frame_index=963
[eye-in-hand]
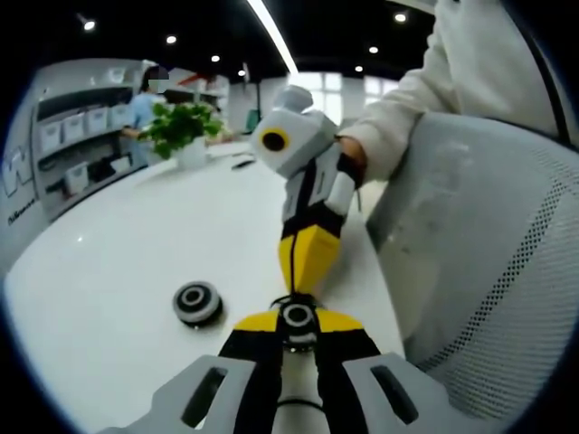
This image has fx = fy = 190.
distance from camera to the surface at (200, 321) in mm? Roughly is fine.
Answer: approximately 116mm
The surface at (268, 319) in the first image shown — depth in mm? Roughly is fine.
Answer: approximately 95mm
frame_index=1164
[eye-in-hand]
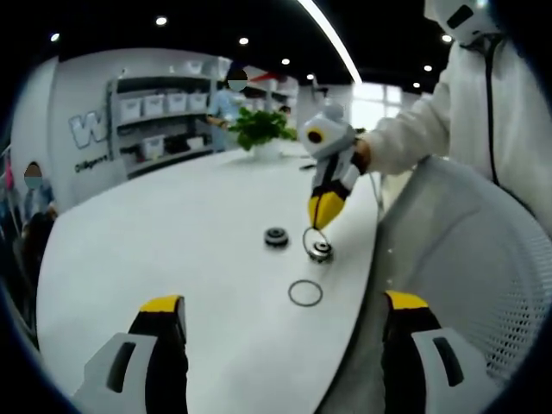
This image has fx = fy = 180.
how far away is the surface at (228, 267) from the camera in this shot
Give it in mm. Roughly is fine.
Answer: approximately 259mm
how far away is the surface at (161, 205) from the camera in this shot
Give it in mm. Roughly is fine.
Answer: approximately 463mm
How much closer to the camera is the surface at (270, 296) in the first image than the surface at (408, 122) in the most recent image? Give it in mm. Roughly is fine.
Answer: 103mm
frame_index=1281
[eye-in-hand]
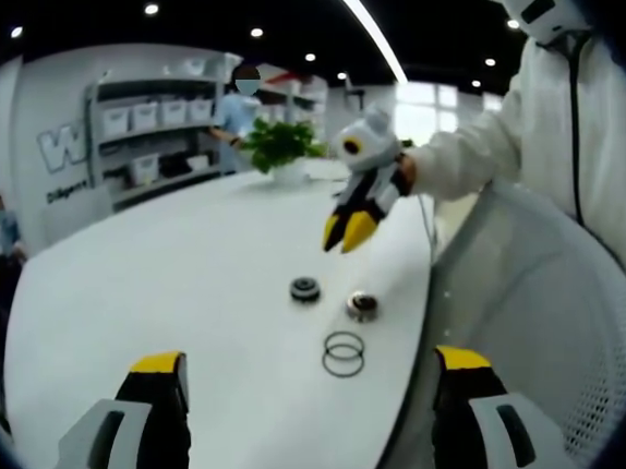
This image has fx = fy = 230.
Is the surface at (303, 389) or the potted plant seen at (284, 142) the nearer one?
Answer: the surface at (303, 389)
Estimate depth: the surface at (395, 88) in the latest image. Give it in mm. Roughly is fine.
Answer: approximately 4196mm
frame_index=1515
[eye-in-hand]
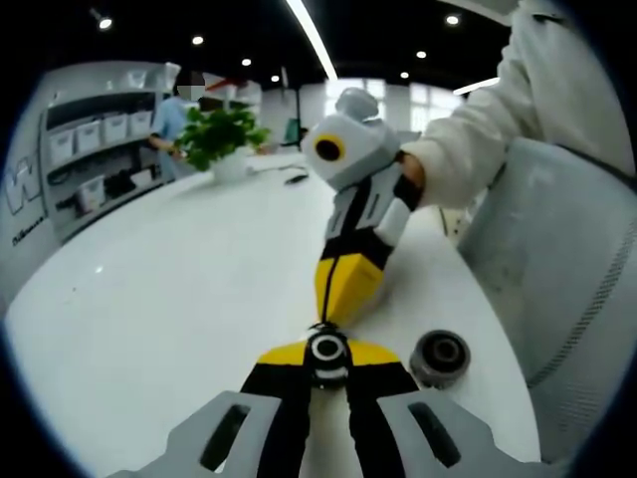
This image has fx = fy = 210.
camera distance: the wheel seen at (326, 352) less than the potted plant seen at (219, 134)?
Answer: yes
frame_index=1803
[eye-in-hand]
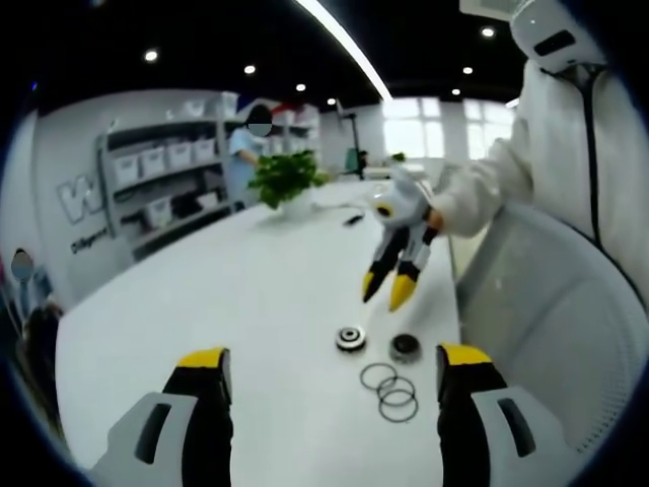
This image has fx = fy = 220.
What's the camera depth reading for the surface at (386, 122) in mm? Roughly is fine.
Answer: approximately 4339mm
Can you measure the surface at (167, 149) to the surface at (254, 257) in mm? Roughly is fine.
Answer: approximately 1926mm
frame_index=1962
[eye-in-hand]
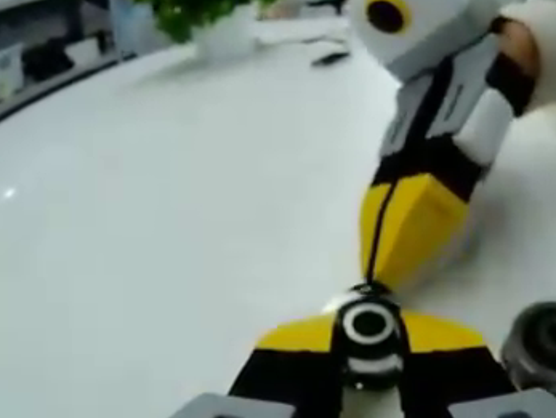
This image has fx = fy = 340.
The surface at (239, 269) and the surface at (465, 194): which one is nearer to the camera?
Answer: the surface at (465, 194)
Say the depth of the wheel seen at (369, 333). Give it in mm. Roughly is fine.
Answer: approximately 119mm
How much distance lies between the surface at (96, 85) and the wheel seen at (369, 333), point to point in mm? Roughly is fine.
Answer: approximately 934mm
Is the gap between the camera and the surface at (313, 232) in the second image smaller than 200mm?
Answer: no
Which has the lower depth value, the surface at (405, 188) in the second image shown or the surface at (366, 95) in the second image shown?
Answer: the surface at (405, 188) in the second image shown
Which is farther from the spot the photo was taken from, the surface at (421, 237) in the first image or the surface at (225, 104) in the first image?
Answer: the surface at (225, 104) in the first image
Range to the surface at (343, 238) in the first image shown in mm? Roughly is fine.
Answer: approximately 239mm
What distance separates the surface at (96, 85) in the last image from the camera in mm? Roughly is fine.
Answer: approximately 793mm
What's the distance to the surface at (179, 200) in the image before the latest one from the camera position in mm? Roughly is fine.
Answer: approximately 2052mm
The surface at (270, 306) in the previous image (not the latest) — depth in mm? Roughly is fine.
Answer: approximately 384mm
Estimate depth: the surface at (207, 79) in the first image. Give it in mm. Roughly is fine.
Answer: approximately 2903mm
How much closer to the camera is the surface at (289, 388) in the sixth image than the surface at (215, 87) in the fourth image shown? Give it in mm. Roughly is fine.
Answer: 2480mm
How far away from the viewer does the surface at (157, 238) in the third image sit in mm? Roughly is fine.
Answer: approximately 507mm
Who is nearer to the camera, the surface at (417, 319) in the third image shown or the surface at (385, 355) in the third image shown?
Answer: the surface at (385, 355) in the third image shown
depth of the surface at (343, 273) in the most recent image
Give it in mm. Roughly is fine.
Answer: approximately 173mm
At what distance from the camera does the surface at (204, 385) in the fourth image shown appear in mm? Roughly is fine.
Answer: approximately 103mm
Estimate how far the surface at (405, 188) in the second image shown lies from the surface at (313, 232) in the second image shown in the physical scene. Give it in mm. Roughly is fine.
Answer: approximately 228mm
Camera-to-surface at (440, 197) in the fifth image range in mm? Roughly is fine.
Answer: approximately 321mm
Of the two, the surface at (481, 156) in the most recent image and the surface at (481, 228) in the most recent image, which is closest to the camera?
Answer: the surface at (481, 156) in the most recent image
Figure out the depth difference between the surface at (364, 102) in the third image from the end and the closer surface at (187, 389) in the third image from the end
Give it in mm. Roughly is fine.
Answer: approximately 51mm
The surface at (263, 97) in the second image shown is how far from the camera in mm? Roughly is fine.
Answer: approximately 3321mm
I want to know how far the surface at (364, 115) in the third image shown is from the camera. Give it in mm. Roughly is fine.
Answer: approximately 270mm
